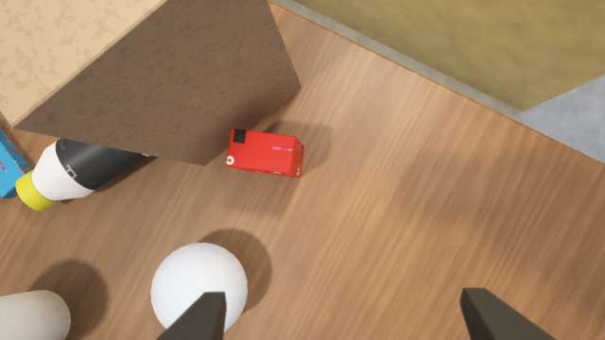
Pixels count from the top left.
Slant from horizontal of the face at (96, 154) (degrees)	23
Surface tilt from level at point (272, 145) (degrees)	0
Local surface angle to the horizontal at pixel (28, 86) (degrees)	0
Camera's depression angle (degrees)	84
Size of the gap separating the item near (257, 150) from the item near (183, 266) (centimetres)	5.7
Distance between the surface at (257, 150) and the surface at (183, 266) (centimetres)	9.1
